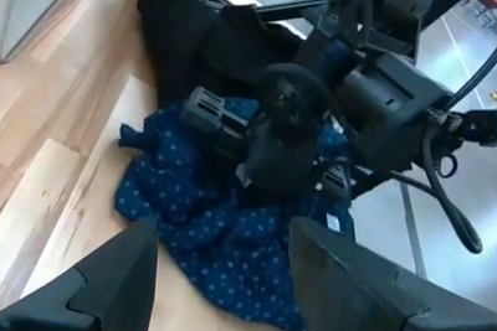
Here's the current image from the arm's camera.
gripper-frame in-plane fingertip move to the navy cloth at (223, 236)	right by 1.9 cm; down by 13.9 cm
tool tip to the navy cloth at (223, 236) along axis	24.5 cm
